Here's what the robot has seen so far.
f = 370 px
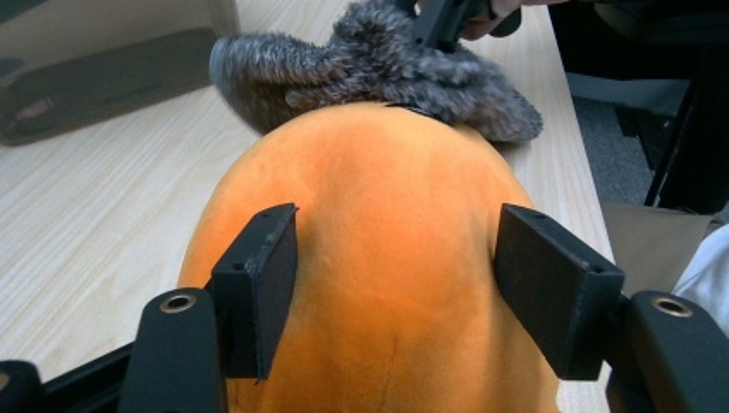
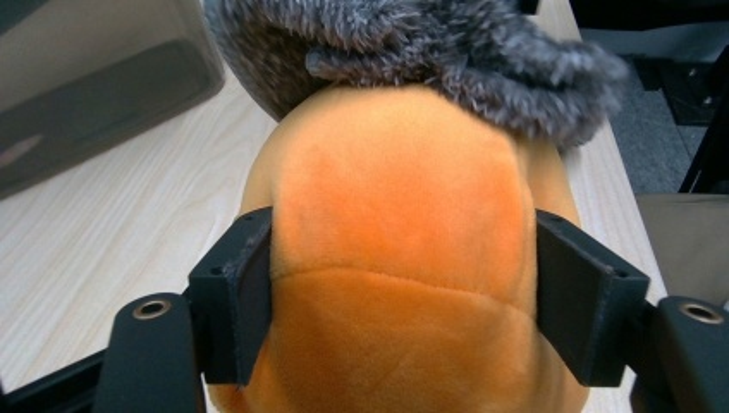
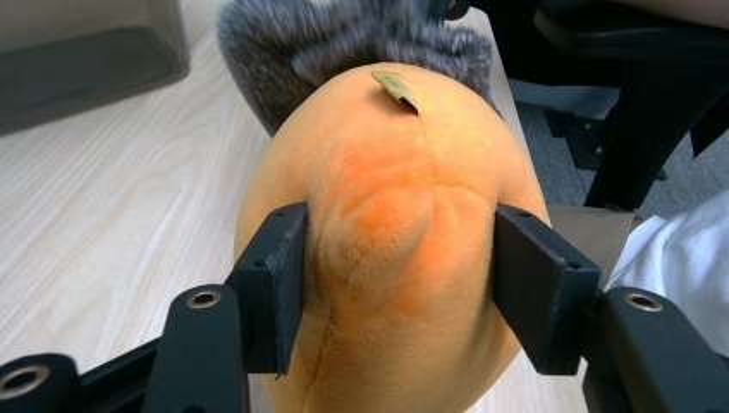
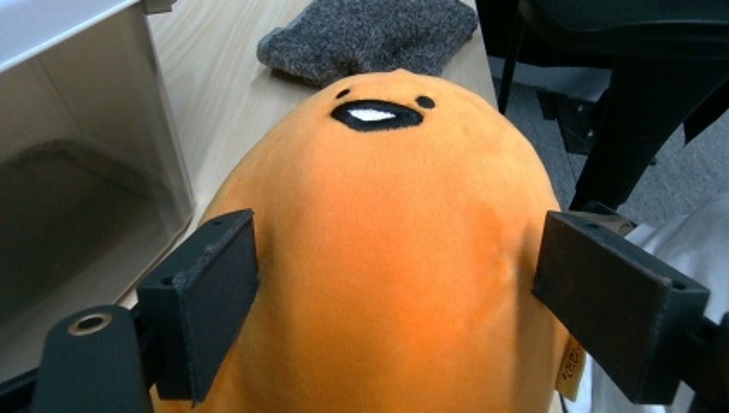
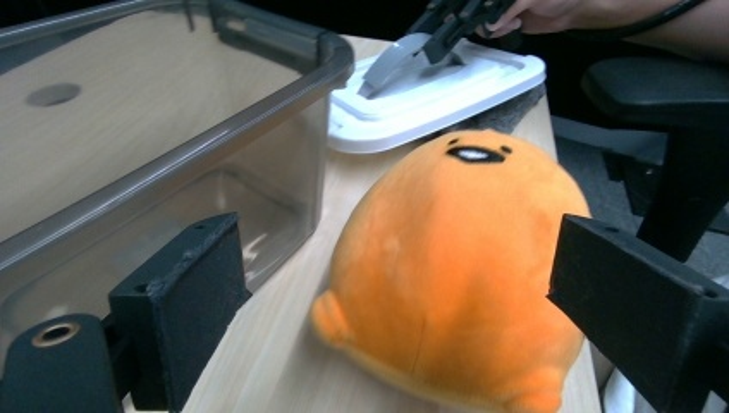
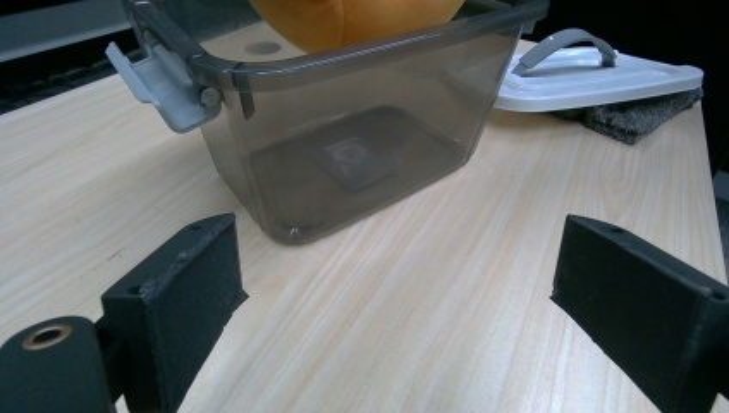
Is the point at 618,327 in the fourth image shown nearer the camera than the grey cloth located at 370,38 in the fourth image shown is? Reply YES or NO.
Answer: YES
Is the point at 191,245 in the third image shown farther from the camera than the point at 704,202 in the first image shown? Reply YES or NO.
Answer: NO
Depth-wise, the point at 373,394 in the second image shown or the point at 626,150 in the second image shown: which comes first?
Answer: the point at 373,394 in the second image shown
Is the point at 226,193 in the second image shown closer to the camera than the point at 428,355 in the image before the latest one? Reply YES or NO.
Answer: NO
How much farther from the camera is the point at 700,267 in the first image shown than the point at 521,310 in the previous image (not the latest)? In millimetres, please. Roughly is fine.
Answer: 137 mm
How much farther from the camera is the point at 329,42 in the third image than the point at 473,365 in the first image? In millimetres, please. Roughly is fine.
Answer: 59 mm
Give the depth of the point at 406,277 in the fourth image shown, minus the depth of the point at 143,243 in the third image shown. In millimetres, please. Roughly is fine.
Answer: -129 mm
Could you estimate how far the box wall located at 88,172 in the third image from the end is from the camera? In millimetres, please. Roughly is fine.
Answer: 126 mm
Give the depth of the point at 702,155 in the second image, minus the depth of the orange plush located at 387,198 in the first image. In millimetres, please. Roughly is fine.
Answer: 300 mm
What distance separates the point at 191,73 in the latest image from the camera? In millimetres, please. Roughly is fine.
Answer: 160 mm
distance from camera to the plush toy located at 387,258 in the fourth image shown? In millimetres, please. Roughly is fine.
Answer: 74 mm
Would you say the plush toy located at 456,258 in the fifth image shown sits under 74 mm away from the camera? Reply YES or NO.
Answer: NO
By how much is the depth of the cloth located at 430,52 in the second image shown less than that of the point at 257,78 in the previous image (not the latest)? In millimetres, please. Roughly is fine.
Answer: 159 mm
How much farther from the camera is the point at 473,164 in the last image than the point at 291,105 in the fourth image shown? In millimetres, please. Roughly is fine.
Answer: 58 mm
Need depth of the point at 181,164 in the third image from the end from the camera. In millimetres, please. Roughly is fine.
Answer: 173 mm
